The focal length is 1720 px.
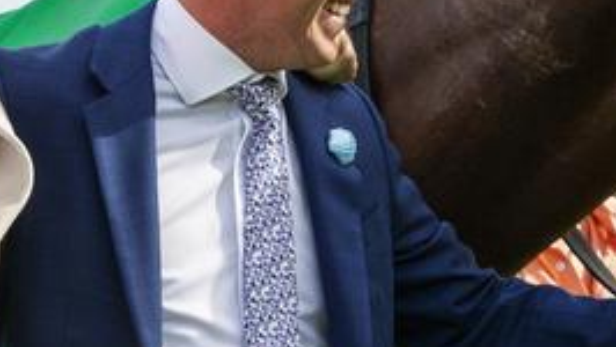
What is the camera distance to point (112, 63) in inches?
118

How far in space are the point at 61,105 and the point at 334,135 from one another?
49cm

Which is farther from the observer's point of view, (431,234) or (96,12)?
(96,12)

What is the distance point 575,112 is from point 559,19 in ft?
0.69

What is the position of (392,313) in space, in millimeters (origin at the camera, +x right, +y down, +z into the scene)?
(152, 252, 3117)

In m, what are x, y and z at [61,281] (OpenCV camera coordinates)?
(-0.41, 0.18, 2.85)

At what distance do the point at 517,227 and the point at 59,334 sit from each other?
1.45 metres

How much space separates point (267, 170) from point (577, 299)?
719mm

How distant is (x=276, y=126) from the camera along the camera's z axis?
305 cm

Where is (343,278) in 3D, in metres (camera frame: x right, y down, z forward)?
(0.06, 0.18, 2.94)

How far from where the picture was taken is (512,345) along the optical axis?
327cm

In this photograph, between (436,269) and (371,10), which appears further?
(371,10)

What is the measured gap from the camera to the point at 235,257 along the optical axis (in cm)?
291

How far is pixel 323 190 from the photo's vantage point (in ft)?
9.90

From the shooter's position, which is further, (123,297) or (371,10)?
(371,10)

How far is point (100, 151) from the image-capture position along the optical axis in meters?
2.88

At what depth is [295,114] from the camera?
310 centimetres

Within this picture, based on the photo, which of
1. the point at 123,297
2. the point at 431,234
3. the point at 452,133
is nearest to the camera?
the point at 123,297

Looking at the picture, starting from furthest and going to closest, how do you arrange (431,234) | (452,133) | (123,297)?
(452,133), (431,234), (123,297)

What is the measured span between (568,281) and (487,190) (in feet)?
3.43

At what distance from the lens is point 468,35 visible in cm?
393

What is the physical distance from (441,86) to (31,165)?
144cm

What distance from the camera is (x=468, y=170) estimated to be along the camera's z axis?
12.9 ft
